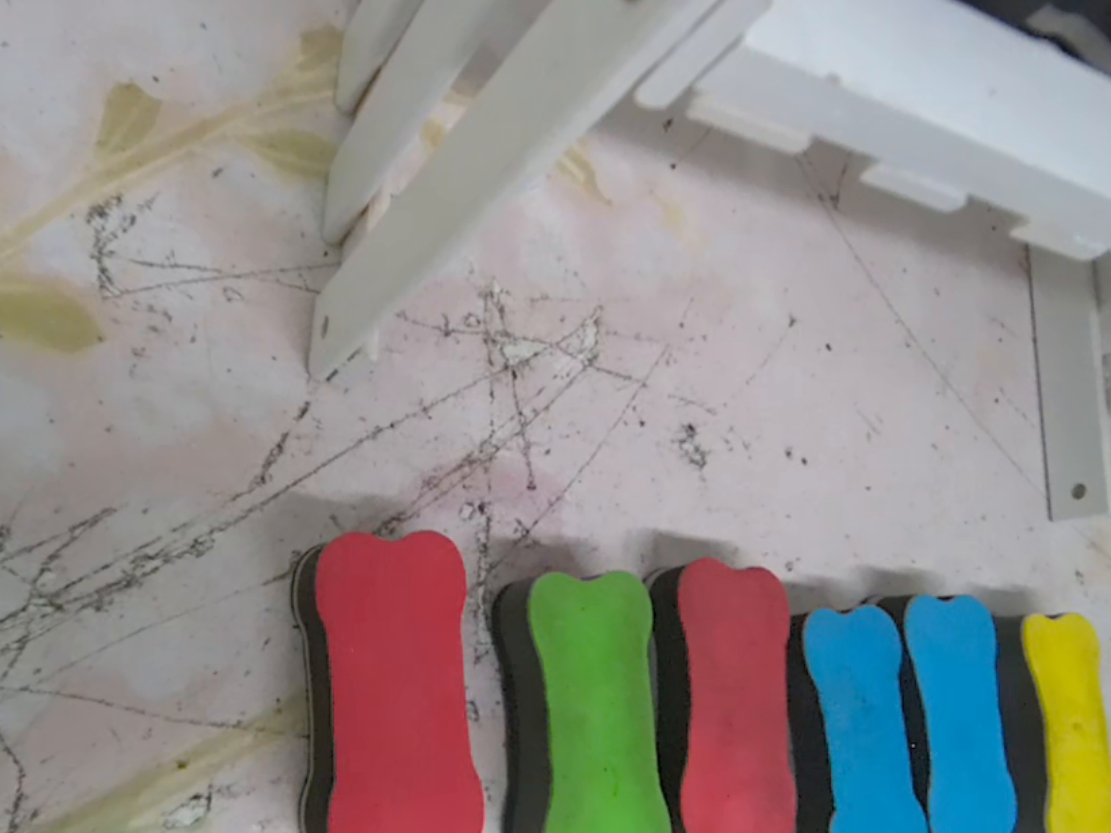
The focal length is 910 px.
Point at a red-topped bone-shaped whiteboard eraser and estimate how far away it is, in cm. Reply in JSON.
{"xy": [379, 594], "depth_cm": 20.9}
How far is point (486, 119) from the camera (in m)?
0.148
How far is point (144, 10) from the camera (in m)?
0.230
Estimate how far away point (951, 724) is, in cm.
27.7
